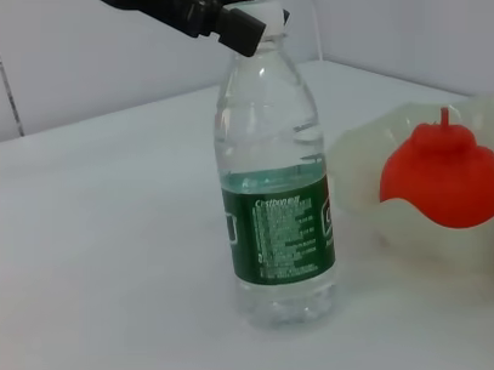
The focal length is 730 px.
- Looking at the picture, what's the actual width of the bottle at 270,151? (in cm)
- 5.7 centimetres.
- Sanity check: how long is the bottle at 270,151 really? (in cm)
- 18.2 centimetres.
